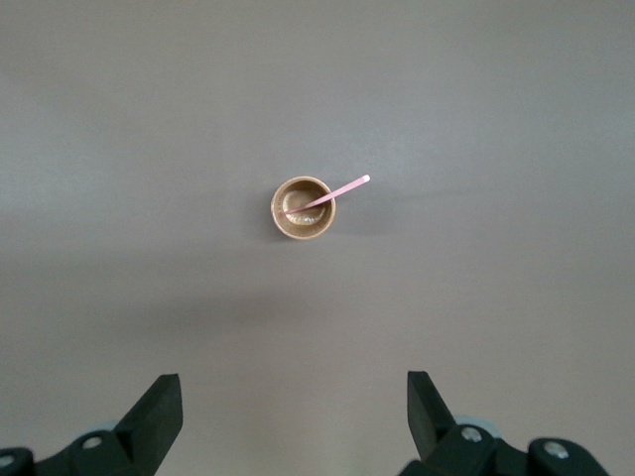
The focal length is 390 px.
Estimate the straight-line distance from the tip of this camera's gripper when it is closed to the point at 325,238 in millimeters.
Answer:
463

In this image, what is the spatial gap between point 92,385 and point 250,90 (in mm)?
553

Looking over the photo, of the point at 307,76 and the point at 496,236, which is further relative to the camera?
the point at 496,236

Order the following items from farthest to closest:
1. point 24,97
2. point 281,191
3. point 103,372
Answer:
point 103,372
point 24,97
point 281,191

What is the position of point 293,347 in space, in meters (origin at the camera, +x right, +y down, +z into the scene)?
(-0.045, 0.181, 0.644)

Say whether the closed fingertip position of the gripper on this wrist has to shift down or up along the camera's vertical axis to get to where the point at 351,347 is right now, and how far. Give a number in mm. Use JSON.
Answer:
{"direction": "down", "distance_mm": 123}

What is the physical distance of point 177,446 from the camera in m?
0.662

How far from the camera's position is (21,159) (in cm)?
59.2

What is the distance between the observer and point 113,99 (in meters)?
0.585

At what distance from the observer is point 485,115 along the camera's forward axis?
60.5 cm

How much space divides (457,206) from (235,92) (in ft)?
1.296

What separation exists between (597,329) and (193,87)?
2.559 feet

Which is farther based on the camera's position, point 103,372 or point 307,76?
point 103,372

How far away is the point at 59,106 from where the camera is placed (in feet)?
1.917

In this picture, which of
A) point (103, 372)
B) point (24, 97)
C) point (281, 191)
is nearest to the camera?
point (281, 191)

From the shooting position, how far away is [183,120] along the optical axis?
592 millimetres

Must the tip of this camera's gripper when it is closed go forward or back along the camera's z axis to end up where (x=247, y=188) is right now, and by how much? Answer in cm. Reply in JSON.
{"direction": "forward", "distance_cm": 44.5}

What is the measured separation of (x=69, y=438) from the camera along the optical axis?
65.4cm

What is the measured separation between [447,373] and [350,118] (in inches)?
18.01

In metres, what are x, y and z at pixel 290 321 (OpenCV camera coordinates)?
(-0.050, 0.137, 0.639)

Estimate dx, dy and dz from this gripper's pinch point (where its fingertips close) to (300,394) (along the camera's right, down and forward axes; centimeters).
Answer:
(-2.3, 20.5, 49.2)

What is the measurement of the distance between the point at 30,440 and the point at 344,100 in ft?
2.549

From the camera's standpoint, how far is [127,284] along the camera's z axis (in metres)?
0.622

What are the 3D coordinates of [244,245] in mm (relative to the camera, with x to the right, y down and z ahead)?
(-122, 9, 620)

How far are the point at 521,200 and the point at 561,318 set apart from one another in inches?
8.57

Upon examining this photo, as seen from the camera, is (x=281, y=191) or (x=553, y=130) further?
(x=553, y=130)

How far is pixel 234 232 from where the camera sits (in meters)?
0.617
